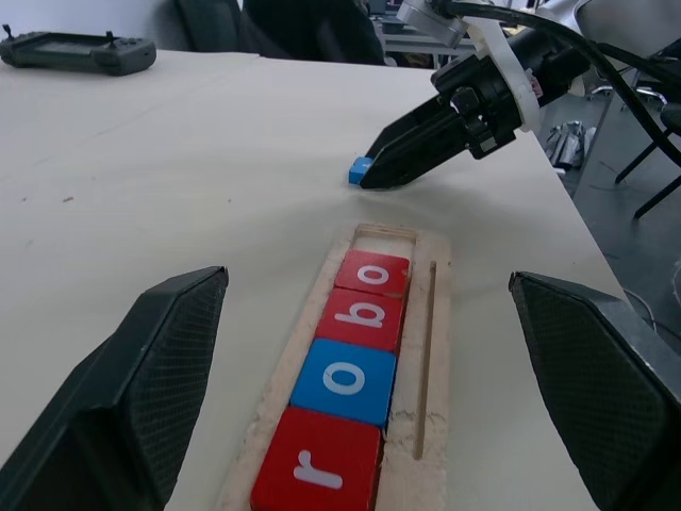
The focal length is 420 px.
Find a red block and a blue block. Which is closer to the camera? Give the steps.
Red block: pixel (320, 462), depth ~ 13.2 cm
Blue block: pixel (346, 378), depth ~ 16.0 cm
Comparison: 13.2 < 16.0
Answer: red block
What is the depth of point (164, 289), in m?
0.080
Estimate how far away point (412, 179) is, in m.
0.298
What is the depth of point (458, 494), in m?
0.139
